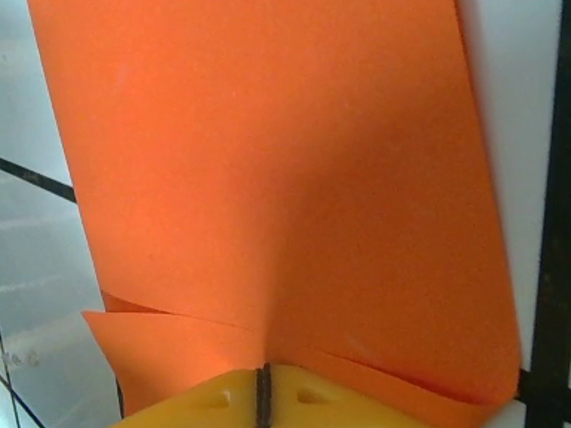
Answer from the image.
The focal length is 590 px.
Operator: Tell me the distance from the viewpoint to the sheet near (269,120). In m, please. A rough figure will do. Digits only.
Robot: 0.08
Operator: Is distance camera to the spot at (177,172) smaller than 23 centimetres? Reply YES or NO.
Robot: YES
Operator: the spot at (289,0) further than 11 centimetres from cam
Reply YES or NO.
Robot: NO
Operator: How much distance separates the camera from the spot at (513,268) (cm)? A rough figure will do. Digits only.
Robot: 6
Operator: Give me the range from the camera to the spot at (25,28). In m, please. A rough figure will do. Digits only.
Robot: 0.13
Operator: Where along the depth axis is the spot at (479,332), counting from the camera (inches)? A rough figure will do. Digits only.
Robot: 3
